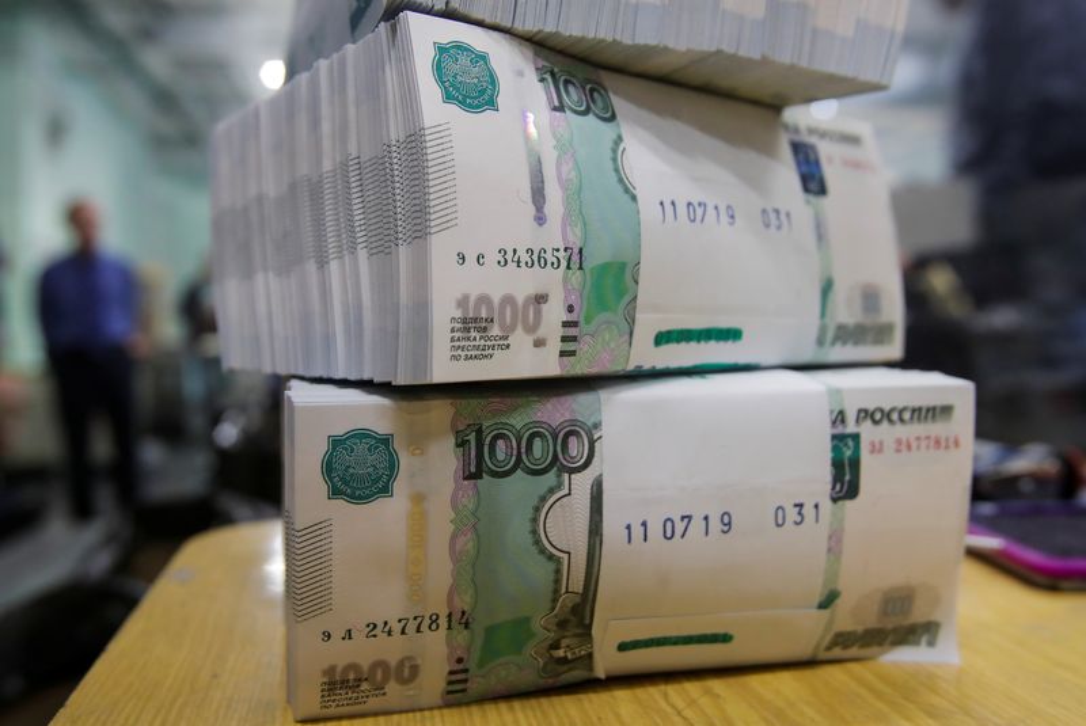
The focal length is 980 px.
the top bundle of banknotes at (538, 220) range from camera = 218 millimeters
estimated depth of the bottom bundle of banknotes at (615, 531) = 224 millimeters
the top bundle of banknotes at (538, 220) length = 157 millimeters
length of the bottom bundle of banknotes at (615, 531) = 156 millimeters
